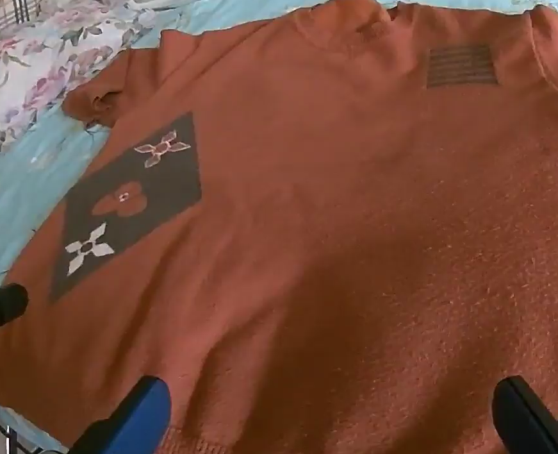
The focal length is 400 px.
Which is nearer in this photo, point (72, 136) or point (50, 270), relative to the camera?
point (50, 270)

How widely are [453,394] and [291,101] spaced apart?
11.25 inches

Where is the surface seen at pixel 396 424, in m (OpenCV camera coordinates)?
(0.045, 0.077, 0.136)

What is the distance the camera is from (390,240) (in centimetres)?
20.9

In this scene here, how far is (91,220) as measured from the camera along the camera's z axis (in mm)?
302

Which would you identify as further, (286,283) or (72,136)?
(72,136)

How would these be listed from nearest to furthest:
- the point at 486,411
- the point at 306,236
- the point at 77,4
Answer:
1. the point at 486,411
2. the point at 306,236
3. the point at 77,4

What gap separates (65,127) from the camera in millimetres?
504

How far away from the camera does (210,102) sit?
1.268 ft

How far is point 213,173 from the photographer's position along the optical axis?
0.30 meters

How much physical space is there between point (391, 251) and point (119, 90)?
0.44 metres

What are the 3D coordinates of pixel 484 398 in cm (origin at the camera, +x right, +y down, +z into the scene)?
(7.9, 6.6, 12.9)

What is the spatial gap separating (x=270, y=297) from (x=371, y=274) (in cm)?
5.4

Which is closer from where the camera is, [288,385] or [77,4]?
[288,385]

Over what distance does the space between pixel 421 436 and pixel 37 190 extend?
45.0cm

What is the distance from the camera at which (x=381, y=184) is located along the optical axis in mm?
244

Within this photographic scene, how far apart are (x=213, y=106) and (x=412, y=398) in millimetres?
326

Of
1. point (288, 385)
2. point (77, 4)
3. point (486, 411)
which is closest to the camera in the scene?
point (486, 411)

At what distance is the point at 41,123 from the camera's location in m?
0.57

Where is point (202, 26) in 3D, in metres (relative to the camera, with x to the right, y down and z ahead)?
(-0.131, -0.326, 0.578)

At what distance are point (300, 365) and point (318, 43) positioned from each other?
39.2cm

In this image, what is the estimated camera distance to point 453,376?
142 mm

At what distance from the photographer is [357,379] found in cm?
15.4
